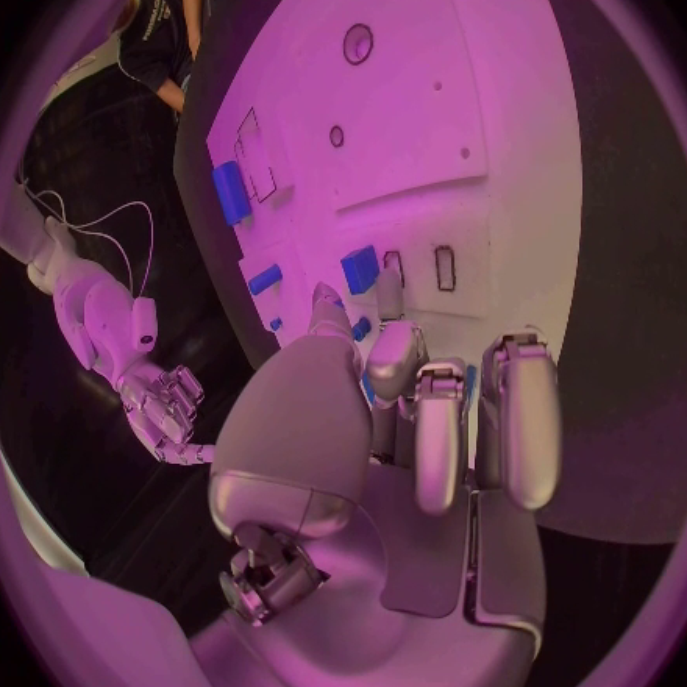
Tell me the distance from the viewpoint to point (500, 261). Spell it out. nine centimetres
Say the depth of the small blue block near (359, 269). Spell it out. thirteen centimetres
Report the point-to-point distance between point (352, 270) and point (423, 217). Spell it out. five centimetres
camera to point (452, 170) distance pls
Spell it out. nine centimetres
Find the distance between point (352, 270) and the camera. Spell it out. thirteen centimetres
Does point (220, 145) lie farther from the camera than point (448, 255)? yes
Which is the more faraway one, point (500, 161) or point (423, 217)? point (423, 217)
